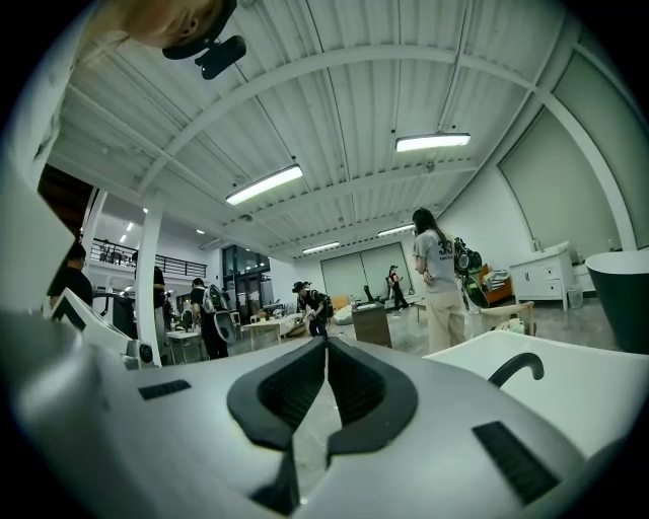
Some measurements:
(1) the camera and the point at [267, 293] less than 330 centimetres apart?
A: Yes
B: No
Solution: B
(2) What distance is the point at [337, 183] from the camera at?
A: 381 centimetres
B: 261 centimetres
Solution: B
(3) Depth check: which is nearer the camera, the point at [290, 268] or the point at [420, 188]?
A: the point at [290, 268]
B: the point at [420, 188]
Solution: B
